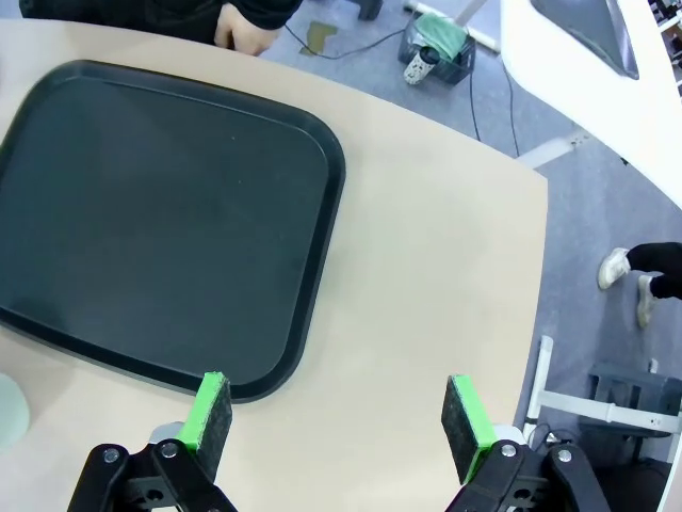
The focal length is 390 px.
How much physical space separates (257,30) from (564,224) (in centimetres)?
154.4

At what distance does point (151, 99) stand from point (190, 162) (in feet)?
0.268

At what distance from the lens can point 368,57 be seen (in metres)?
1.372

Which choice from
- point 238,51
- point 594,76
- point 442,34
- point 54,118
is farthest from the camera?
point 442,34

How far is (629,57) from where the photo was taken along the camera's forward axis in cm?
52.4

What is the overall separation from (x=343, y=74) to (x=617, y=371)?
1682 mm

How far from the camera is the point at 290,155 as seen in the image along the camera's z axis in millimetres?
345

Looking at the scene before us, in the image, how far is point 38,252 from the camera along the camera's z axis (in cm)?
27.2

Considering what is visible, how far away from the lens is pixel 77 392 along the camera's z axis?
27.0cm

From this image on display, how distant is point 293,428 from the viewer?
12.53 inches

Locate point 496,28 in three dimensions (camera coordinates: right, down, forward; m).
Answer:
(0.769, -1.187, 1.585)

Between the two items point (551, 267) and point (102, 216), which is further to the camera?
point (551, 267)

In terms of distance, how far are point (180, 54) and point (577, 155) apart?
1.829 m

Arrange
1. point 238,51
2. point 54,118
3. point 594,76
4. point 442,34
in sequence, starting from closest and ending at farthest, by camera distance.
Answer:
point 54,118
point 238,51
point 594,76
point 442,34

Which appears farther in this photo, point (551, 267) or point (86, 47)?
point (551, 267)

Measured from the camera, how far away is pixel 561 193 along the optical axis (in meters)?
1.508

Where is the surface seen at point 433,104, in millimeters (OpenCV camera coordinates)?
(357, -637, 1422)

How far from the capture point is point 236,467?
0.300 meters

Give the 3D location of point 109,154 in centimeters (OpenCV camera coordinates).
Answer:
(-21.6, -10.1, 30.0)

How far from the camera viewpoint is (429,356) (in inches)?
14.15

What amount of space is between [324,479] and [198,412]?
0.878ft

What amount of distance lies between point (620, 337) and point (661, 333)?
462 millimetres

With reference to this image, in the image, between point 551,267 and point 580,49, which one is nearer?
point 580,49
